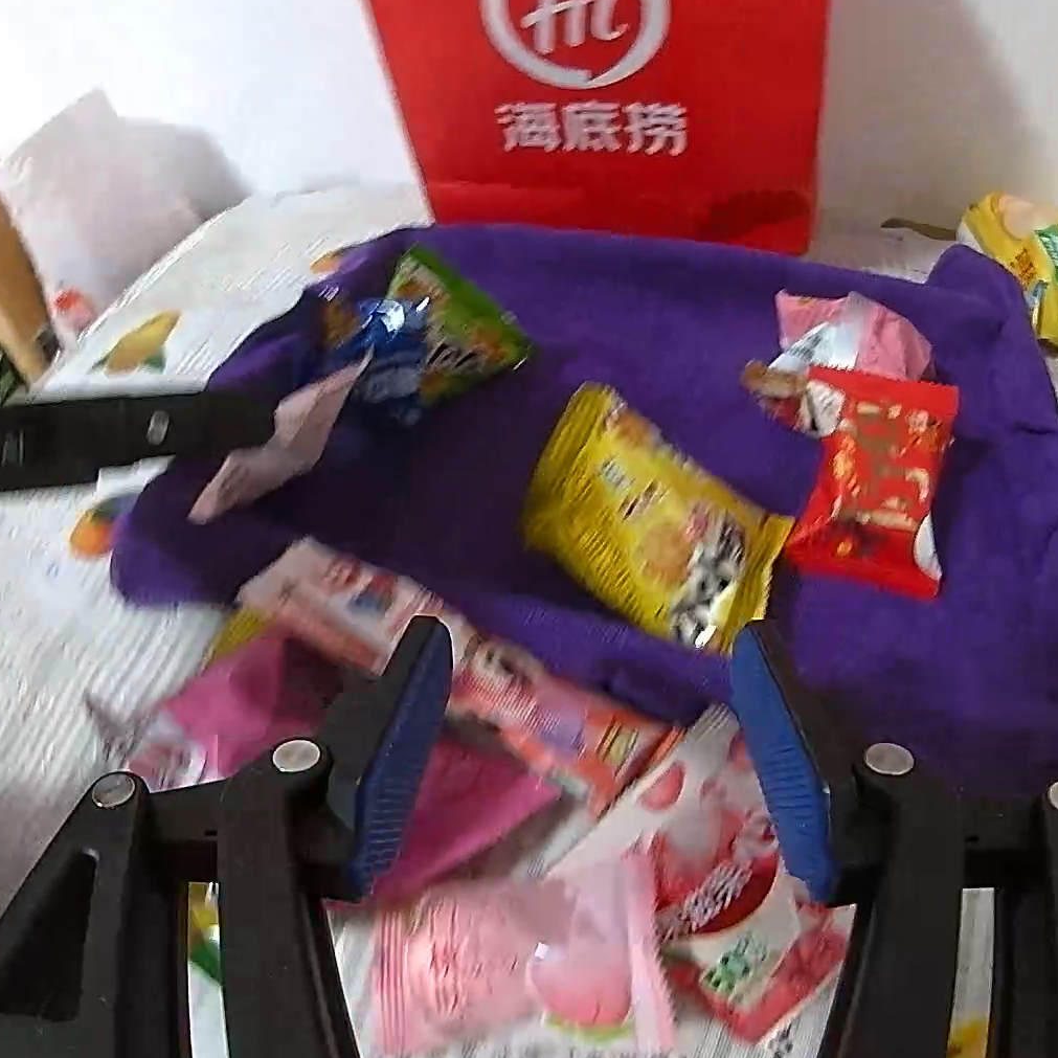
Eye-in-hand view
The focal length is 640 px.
- How wide is the yellow packet at [651, 518], so I know how far to open the claw? Report lengths in meters.
- 0.049 meters
- What is the longest measurement of the yellow packet at [651, 518]? Report lengths in meters.
- 0.079 meters
- From this vantage point, how far off is the red packet at [875, 476]? Report lengths in meters.
- 0.193 meters
